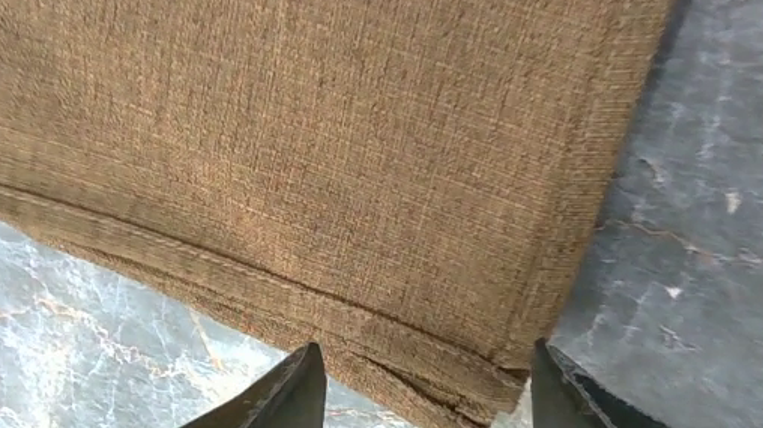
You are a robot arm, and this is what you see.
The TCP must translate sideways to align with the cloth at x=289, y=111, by 3.4 centimetres to the left.
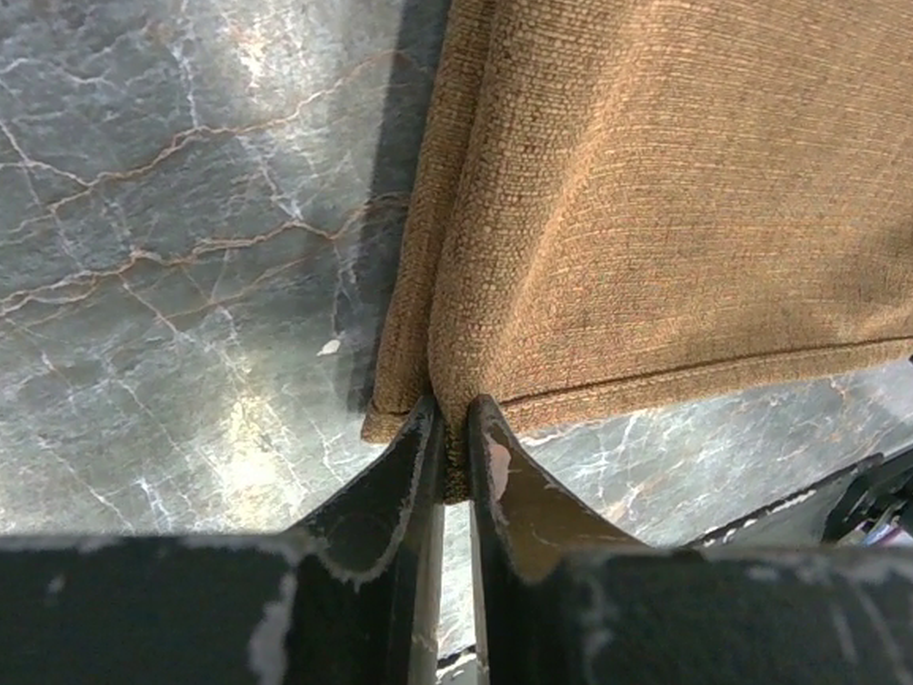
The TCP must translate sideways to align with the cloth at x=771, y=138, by 8.0 centimetres to the right.
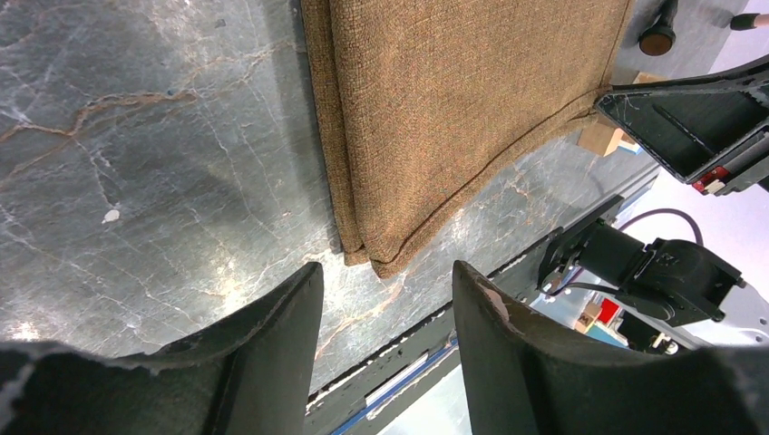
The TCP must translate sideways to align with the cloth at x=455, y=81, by 3.2 centimetres to the right.
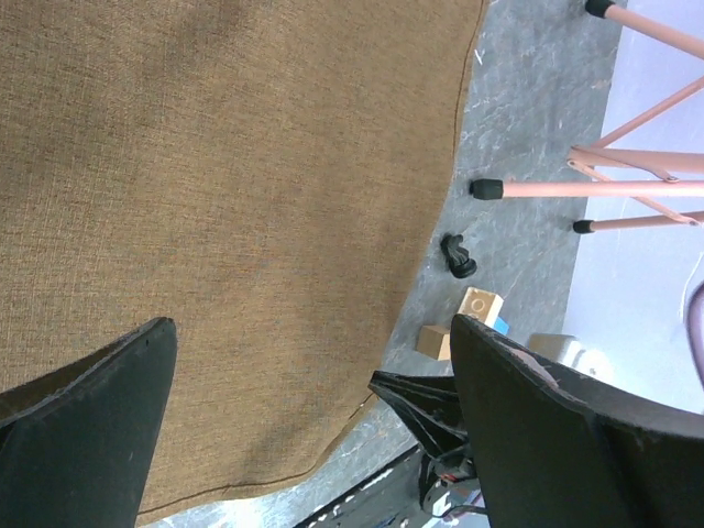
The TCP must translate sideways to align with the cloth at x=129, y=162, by 8.6 centimetres to the left.
